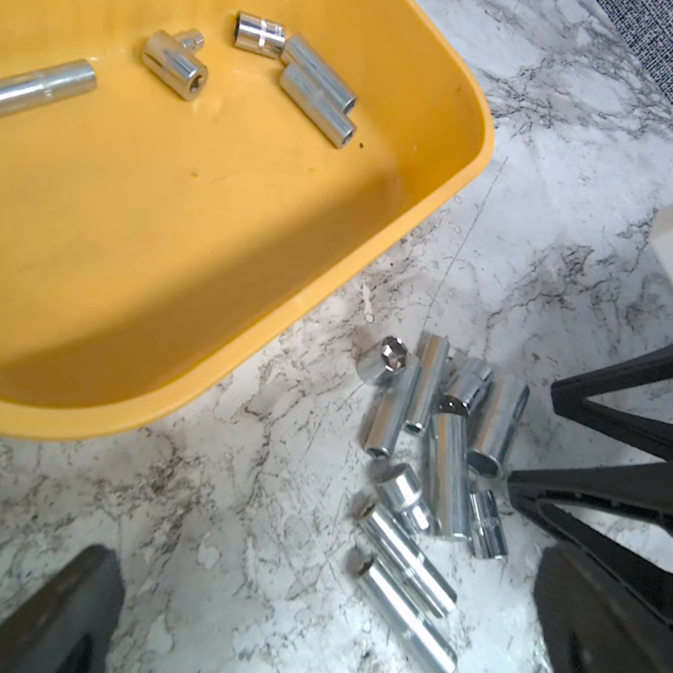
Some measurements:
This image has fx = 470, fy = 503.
> To aim the TCP right at the storage box at <69, 237>, is that up or down in the image?
A) down
B) up
B
> Left or right of the claw is the storage box at <69, 237>?
A) right
B) left
B
> How far past the fingertips, in the pointing direction, is the storage box at <69, 237>?
A) 101 mm
B) 49 mm
C) 208 mm
A
